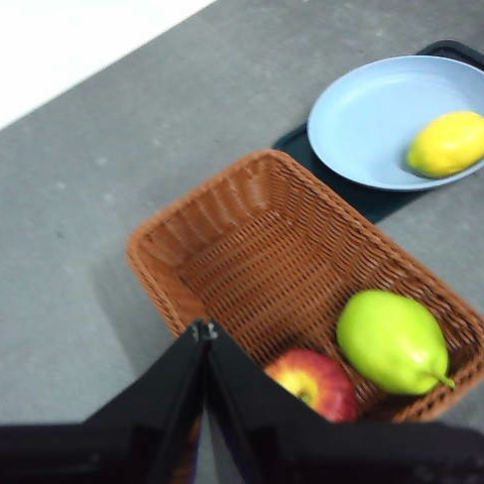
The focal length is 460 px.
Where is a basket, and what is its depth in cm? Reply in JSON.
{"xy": [177, 262], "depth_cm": 49.3}
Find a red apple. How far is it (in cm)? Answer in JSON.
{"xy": [314, 384], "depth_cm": 32.4}
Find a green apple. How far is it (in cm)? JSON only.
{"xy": [392, 341], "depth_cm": 32.0}
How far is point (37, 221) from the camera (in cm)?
61.1
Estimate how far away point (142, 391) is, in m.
0.089
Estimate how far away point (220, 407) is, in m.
0.096
